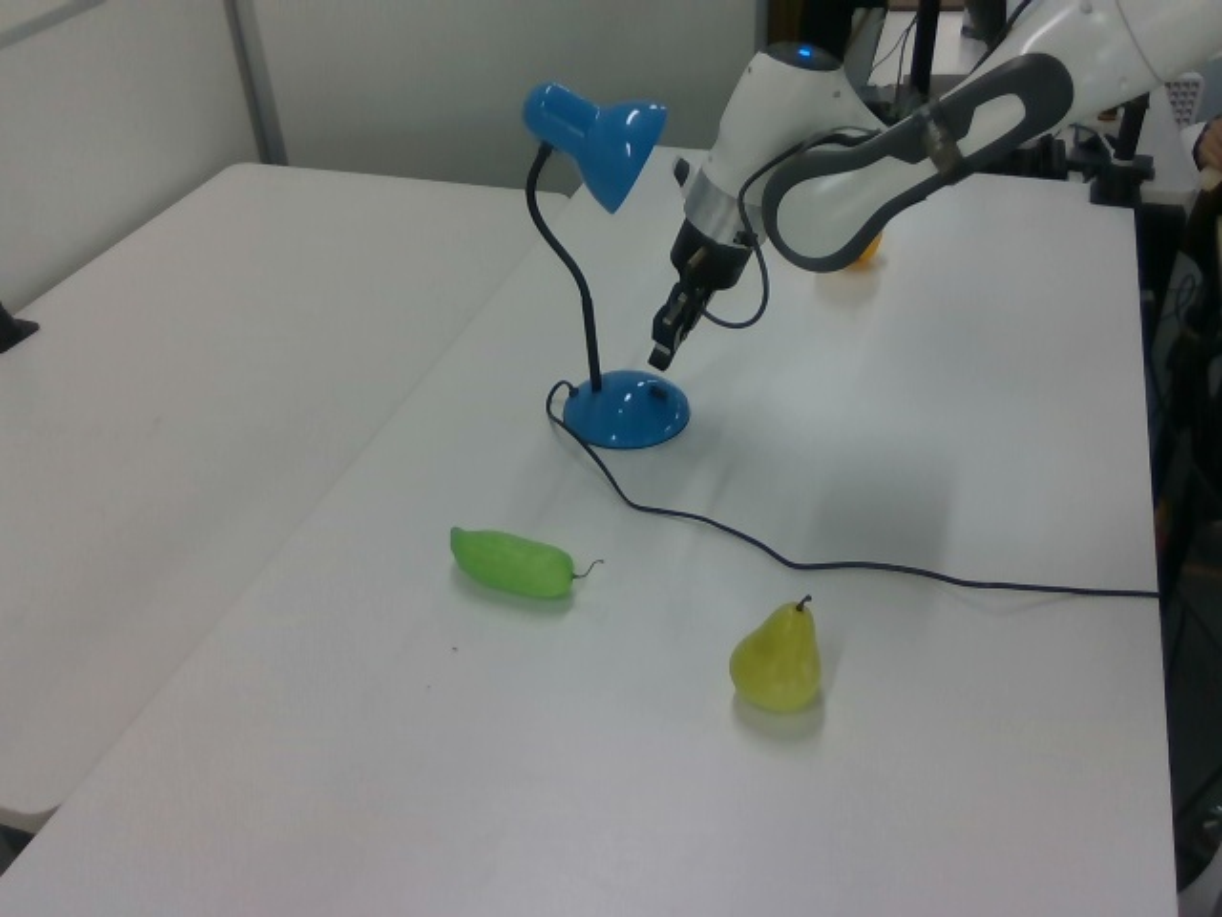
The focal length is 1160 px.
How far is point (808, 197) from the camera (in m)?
0.945
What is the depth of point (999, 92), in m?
0.877
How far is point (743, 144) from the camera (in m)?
1.033
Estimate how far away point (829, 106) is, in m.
1.010
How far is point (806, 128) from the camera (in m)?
1.020
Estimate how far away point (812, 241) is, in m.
0.959
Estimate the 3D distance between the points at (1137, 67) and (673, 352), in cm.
51.0
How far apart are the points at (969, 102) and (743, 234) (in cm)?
25.7
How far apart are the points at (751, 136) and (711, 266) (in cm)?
13.7
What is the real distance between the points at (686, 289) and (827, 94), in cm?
22.9
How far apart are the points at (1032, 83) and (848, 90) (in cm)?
18.4
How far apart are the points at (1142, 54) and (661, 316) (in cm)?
47.0
